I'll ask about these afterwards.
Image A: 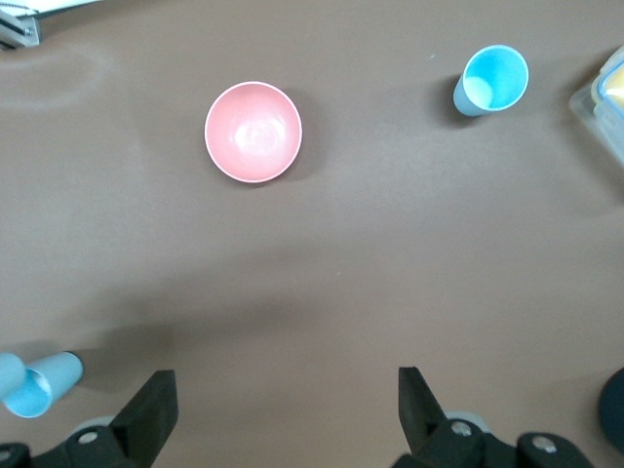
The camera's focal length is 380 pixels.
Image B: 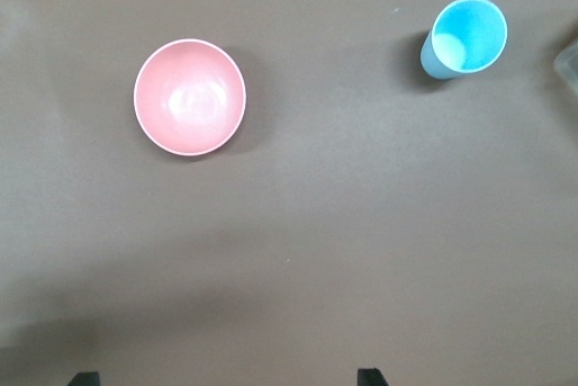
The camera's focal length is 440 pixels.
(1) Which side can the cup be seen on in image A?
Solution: right
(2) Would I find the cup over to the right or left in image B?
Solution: right
